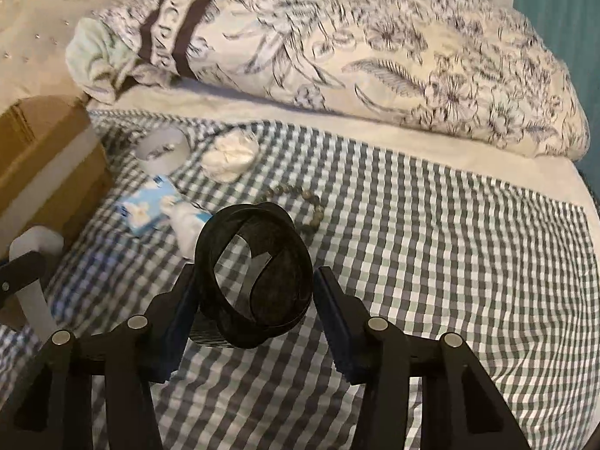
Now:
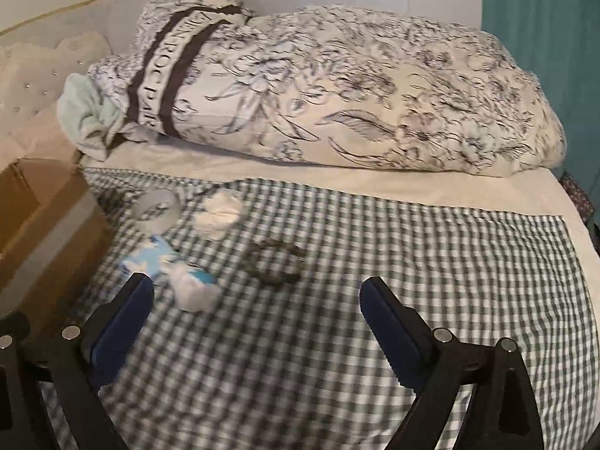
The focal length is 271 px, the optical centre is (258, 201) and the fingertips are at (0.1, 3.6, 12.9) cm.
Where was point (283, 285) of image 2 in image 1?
[298, 235]
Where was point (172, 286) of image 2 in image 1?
[174, 230]
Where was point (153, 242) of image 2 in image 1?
[156, 182]
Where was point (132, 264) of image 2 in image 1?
[132, 205]
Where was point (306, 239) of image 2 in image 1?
[326, 188]
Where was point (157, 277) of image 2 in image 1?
[158, 220]
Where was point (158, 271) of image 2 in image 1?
[160, 213]
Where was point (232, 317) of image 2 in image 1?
[239, 269]
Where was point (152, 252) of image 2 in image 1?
[155, 193]
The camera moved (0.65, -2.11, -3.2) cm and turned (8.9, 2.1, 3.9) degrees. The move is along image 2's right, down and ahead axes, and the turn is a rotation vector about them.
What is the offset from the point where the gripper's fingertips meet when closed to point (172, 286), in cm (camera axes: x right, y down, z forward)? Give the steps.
Match in image 1: (174, 230)
Lens distortion: small
With the camera's turn undone = (174, 230) rotated by (-8.9, -2.1, -3.9) degrees = (164, 281)
Shift in x = 164 - 172 = -8 px, too small to triangulate
Depth by eye ~ 28.0 cm
Right of the camera ~ -9.5 cm
Down from the camera ~ 9.4 cm
Offset = (right, down, depth) - fingertips = (-9.5, 9.4, 28.0) - (0.1, 3.6, 12.9) = (-9.6, 5.8, 15.1) cm
Would closing now pinch that exact spot? no
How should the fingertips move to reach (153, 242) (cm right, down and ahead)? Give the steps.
Match in image 1: (156, 182)
Lens distortion: too large to triangulate
Depth by eye ~ 34.3 cm
Right of the camera ~ -14.2 cm
Down from the camera ~ 5.5 cm
Offset = (right, down, depth) - fingertips = (-14.2, 5.5, 34.3) - (0.1, 3.6, 12.9) = (-14.3, 1.9, 21.4) cm
Would closing now pinch that exact spot? no
